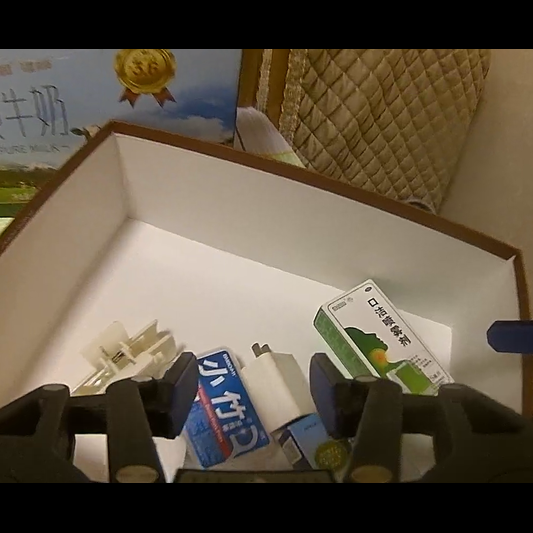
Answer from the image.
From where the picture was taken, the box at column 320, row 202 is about 29 cm away.
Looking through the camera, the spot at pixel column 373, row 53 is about 47 cm away.
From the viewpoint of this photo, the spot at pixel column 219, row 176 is 30 cm away.
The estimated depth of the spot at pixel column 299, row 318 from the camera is 34 cm.
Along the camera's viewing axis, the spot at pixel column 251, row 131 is 50 cm out.
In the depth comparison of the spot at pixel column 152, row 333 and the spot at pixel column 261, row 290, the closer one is the spot at pixel column 152, row 333.
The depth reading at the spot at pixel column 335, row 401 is 10 cm.
